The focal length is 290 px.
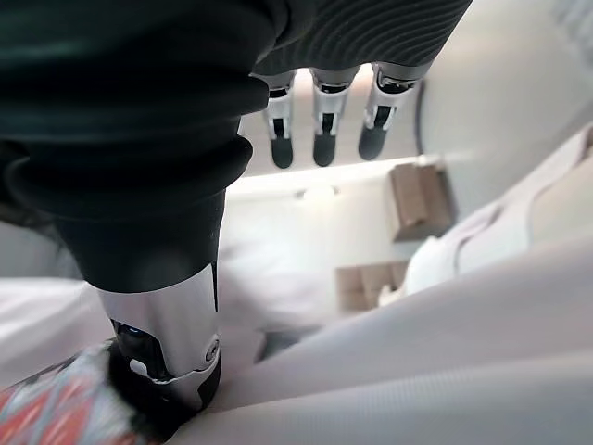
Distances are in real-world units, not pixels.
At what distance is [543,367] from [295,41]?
108 mm

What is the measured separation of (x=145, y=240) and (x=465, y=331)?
0.320 ft

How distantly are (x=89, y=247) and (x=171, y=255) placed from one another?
0.01 metres

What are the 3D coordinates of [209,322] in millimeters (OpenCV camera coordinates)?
(-21, 25, 84)

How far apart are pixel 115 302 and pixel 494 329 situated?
0.355 ft

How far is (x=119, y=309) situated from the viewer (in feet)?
0.24

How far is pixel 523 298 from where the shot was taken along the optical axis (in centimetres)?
9.4

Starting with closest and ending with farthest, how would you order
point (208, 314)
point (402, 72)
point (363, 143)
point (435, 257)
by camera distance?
point (208, 314) < point (402, 72) < point (363, 143) < point (435, 257)

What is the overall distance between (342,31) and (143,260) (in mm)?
84

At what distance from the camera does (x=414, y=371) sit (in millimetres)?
84

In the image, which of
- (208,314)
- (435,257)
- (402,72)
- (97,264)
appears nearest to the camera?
(97,264)

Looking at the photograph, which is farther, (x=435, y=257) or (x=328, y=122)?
(x=435, y=257)

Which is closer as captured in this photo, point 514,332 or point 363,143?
point 514,332

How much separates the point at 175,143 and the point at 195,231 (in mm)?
20

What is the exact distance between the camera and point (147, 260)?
0.06m

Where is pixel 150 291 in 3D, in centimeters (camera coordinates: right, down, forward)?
(-3.2, 1.4, 7.1)

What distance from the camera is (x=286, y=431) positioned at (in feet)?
0.27

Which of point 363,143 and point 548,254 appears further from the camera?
point 363,143

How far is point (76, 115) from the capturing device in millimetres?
46

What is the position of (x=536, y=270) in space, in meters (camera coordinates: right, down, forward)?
(0.091, 0.012, 0.104)

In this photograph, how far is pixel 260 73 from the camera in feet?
0.33

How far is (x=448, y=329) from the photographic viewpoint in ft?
0.33

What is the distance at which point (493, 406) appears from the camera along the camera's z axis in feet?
0.23
